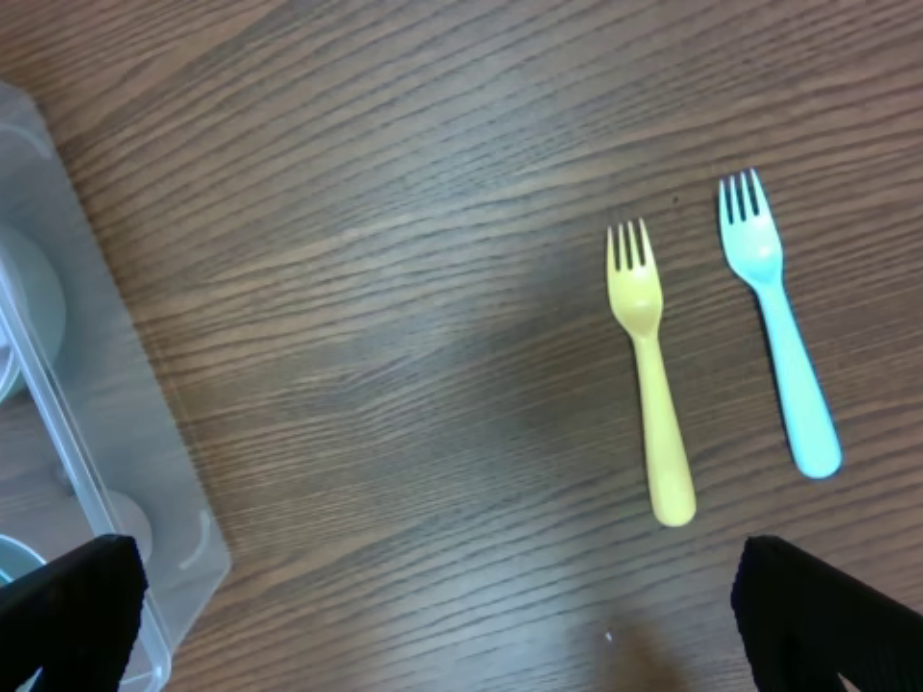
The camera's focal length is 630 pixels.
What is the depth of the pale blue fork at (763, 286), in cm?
31.6
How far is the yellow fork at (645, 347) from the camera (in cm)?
32.5
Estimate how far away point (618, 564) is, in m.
0.339
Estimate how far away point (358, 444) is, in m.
0.347
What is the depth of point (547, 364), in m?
0.327
